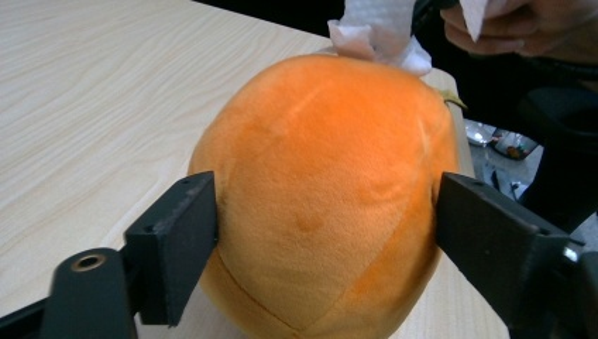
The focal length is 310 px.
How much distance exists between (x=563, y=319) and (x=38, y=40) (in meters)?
0.435

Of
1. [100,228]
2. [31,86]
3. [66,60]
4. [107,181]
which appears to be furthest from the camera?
[66,60]

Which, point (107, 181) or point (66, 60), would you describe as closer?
point (107, 181)

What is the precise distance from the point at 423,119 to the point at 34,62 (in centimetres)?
34.7

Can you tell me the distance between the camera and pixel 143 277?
2.45 inches

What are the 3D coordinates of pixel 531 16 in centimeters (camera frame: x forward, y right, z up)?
(18.5, 14.1, 9.3)

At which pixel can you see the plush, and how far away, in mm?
(325, 191), 84 mm

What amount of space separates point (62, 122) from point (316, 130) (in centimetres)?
23.3

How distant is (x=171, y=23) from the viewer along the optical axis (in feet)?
1.291

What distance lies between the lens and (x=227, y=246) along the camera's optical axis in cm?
9.0

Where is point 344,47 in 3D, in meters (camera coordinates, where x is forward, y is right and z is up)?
(0.122, 0.018, 0.049)

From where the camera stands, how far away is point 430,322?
0.164 m

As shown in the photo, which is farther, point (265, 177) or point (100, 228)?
point (100, 228)

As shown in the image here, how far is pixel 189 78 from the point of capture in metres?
0.304

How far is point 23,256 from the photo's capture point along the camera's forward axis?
6.09 inches

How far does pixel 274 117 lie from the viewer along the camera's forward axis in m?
0.091

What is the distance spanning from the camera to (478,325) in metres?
0.167

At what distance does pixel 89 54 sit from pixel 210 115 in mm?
157
